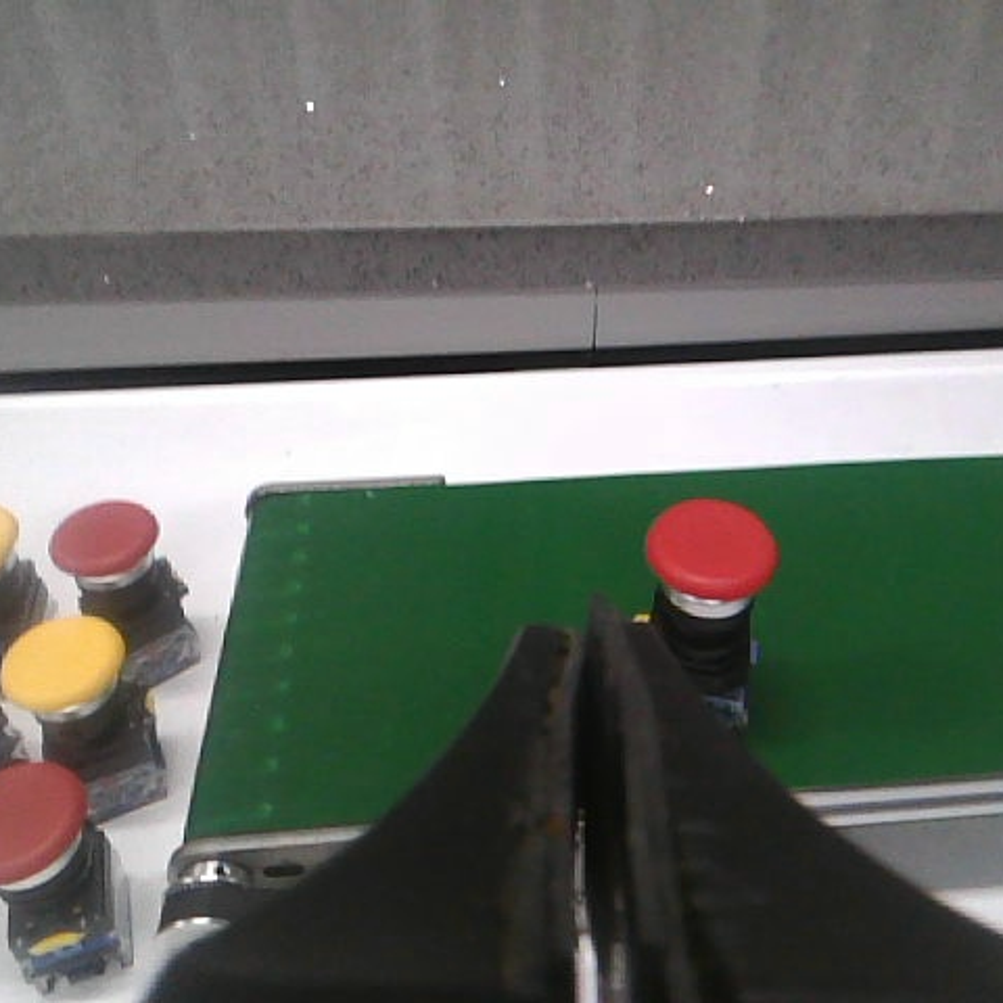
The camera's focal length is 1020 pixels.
**Which way could the yellow button at (63, 663) slide in the image and risk hitting the red button at (709, 544), left or right?**
Right.

**To keep the red button at (709, 544) from colliding with the yellow button at (63, 663), which sideways direction in the image should it not be moved, right or left?**
Left.

